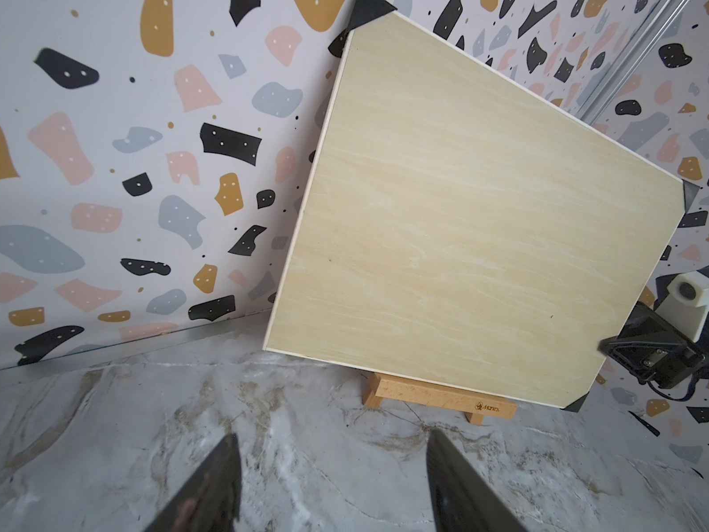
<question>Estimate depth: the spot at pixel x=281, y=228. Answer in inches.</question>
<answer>13.5 inches.</answer>
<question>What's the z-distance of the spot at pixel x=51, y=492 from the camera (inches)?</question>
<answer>7.4 inches.</answer>
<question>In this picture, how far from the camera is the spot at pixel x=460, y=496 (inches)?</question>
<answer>2.6 inches.</answer>
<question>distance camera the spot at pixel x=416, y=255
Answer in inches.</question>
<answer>11.7 inches.</answer>
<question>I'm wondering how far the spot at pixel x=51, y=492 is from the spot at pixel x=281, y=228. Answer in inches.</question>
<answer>10.7 inches.</answer>
